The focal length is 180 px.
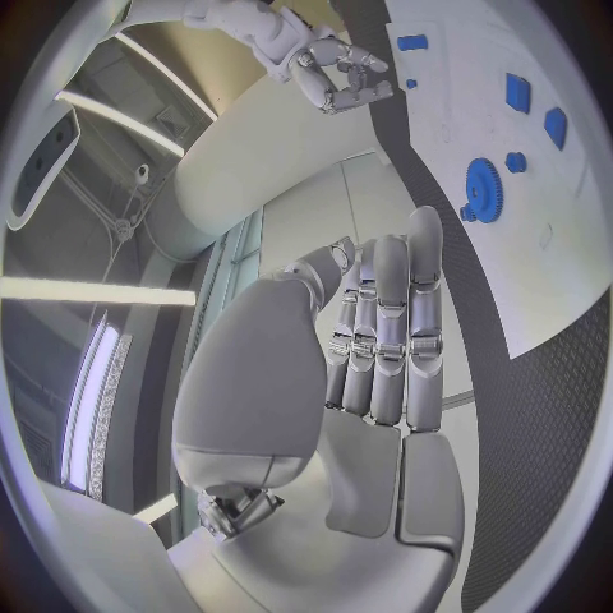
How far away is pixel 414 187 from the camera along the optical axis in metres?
0.37

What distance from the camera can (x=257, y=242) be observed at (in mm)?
1990

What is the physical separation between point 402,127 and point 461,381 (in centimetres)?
79.6

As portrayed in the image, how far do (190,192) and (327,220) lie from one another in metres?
1.16

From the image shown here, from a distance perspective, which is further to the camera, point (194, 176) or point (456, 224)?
point (194, 176)

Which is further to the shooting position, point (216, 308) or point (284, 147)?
point (216, 308)

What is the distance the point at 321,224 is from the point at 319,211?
0.410 ft

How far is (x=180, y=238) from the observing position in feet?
4.72

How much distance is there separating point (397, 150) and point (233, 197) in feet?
4.20

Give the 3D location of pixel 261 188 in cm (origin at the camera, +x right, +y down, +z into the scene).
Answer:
(-37.8, -75.3, 121.0)

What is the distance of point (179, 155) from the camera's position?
1.27 meters

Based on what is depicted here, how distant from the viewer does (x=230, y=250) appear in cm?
211.5

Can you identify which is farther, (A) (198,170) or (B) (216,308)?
(B) (216,308)

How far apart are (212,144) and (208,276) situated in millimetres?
1142

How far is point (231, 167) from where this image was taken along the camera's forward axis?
1049mm

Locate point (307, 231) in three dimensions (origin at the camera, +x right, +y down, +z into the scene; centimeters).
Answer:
(-1.9, -48.9, 133.2)

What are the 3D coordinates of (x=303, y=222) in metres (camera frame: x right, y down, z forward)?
(-0.052, -0.573, 1.387)

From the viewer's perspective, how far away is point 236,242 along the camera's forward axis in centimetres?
221.5

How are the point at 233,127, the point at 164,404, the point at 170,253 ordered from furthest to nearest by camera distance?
the point at 170,253
the point at 164,404
the point at 233,127

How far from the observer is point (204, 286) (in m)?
1.66

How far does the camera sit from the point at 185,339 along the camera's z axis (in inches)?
52.71

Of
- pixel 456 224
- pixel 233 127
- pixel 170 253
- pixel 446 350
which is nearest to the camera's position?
pixel 456 224

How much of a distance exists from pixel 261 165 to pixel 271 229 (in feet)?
1.85
